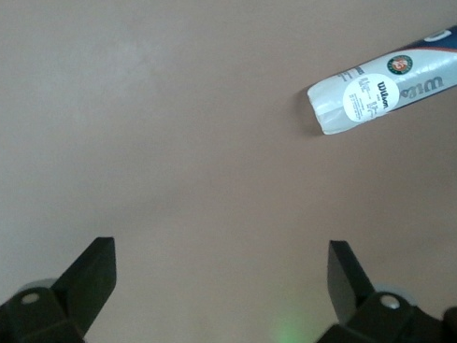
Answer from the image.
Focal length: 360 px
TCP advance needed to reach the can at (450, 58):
28.2 cm
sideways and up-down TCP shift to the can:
right 25.8 cm and up 11.7 cm
